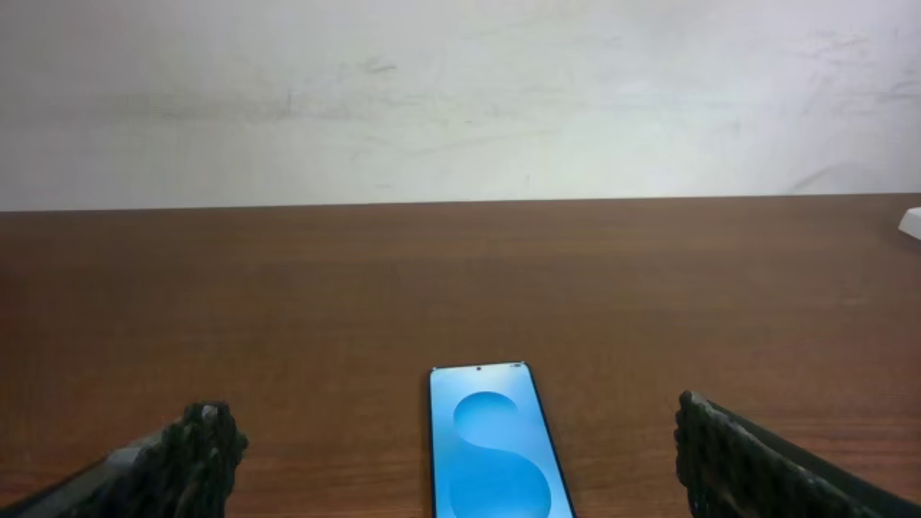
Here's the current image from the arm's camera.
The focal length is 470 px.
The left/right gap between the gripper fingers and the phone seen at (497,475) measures 0.021 m right.
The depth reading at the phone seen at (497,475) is 0.269 m.
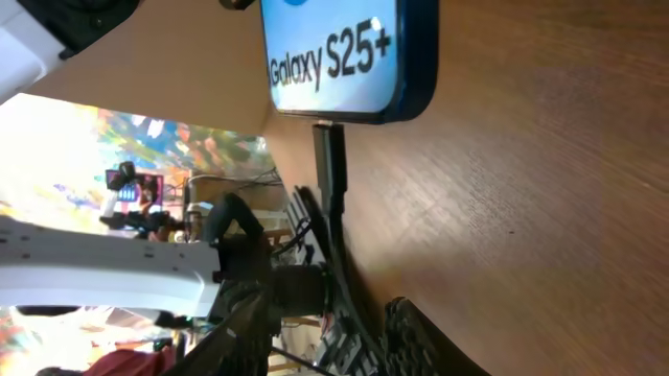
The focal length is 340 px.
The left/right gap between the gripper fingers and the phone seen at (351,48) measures 0.004 m right.
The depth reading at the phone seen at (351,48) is 0.065 m.
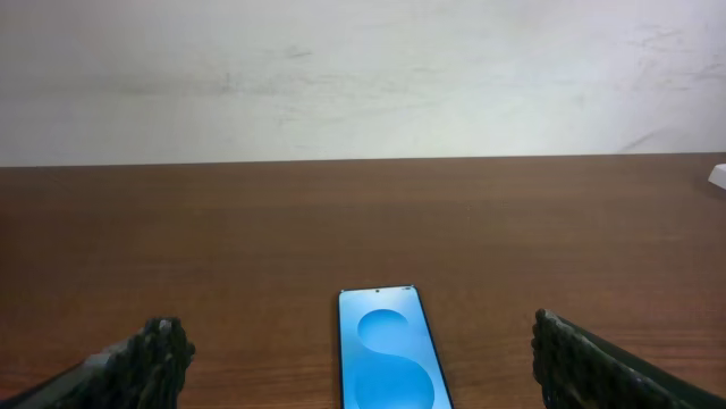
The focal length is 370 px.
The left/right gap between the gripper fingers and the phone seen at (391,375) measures 0.021 m right.
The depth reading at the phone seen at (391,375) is 0.269 m.
